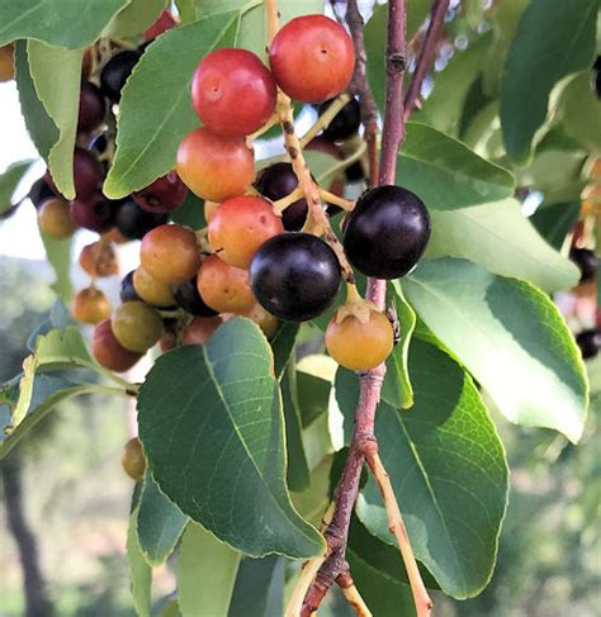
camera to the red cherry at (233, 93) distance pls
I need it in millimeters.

150 millimeters

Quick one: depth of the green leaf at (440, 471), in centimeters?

17.7 centimeters

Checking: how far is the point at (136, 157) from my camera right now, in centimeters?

16.5 centimeters

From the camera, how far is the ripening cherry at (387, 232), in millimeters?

151 millimeters

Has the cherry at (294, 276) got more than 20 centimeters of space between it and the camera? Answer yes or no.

no

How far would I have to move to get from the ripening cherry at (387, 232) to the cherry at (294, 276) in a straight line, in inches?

0.5 inches

